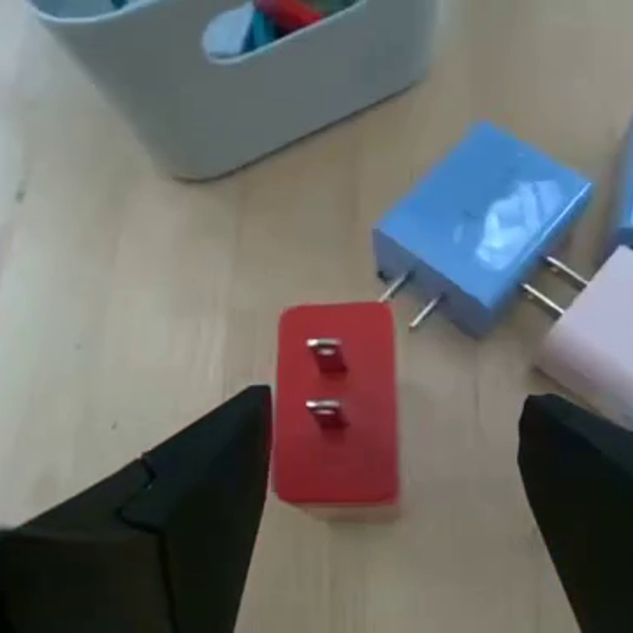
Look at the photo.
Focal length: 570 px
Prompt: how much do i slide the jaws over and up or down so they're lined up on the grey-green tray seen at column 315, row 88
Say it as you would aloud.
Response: twenty-two millimetres to the left, fifty-nine millimetres up

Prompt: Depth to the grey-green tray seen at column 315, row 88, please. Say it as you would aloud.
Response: two hundred six millimetres

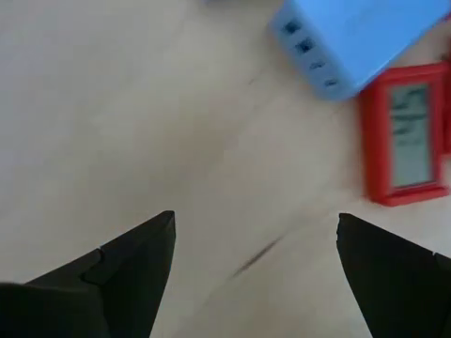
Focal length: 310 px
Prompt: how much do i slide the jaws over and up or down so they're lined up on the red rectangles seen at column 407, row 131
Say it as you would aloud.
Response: seventy-three millimetres to the right, twenty-five millimetres up

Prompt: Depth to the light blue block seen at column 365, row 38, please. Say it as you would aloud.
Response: one hundred seventeen millimetres

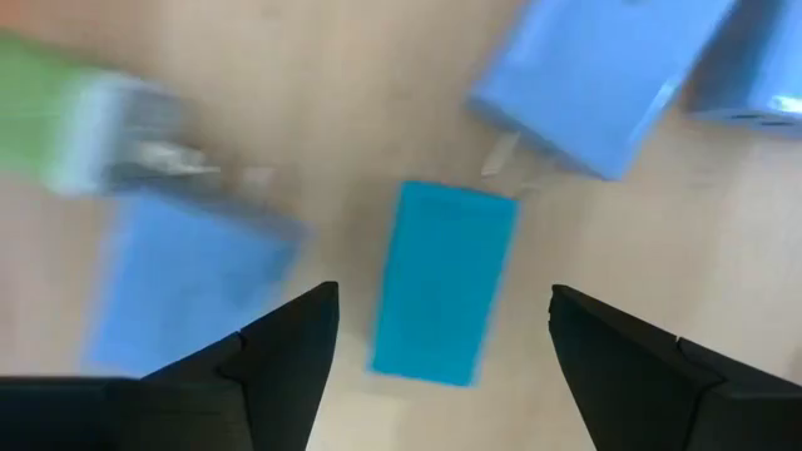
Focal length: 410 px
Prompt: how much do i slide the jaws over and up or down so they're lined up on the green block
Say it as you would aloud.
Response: ninety-four millimetres to the left, forty-seven millimetres up

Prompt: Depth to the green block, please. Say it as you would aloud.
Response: ninety-three millimetres

